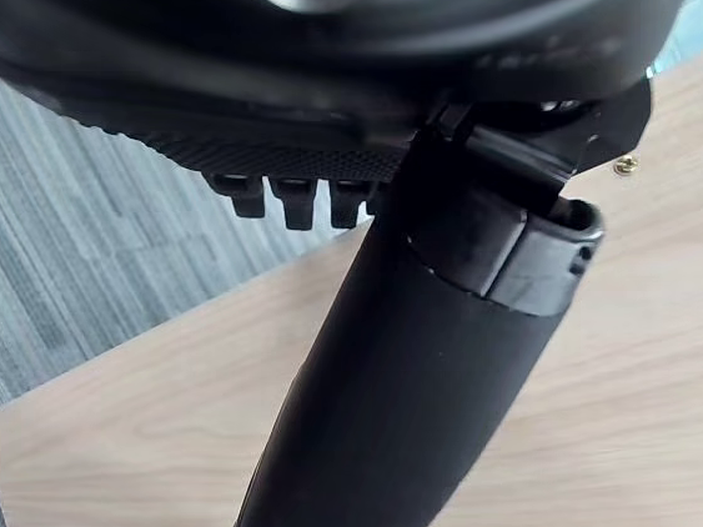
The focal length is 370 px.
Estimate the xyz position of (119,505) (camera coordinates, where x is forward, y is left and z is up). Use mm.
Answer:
(312, 203, -210)

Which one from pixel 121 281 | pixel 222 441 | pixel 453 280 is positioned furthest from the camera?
pixel 121 281

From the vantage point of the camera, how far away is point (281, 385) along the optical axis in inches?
9.15

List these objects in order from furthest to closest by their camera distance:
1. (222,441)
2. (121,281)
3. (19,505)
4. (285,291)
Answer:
1. (121,281)
2. (19,505)
3. (222,441)
4. (285,291)

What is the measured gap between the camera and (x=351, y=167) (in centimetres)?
7.5

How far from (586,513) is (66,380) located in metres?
0.415

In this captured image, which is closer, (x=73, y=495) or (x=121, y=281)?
(x=73, y=495)

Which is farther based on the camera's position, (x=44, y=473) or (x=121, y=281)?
(x=121, y=281)

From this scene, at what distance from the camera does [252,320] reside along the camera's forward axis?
0.242 m

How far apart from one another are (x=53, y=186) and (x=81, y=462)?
0.603 m

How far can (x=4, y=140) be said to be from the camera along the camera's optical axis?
0.693 m

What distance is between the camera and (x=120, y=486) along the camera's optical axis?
310 mm

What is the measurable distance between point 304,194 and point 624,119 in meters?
0.082

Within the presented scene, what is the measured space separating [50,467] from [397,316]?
0.480 meters

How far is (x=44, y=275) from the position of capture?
648mm

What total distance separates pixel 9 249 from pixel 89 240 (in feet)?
0.419

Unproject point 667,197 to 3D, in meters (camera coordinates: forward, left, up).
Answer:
(0.146, -0.123, 0.025)

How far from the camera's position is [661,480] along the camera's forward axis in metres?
0.146

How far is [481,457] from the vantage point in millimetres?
178

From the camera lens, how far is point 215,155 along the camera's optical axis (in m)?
0.074

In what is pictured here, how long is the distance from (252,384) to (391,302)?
0.727 feet

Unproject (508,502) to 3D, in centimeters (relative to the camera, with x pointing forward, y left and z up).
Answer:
(17.2, -7.6, -11.6)

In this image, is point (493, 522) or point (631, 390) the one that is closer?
point (631, 390)
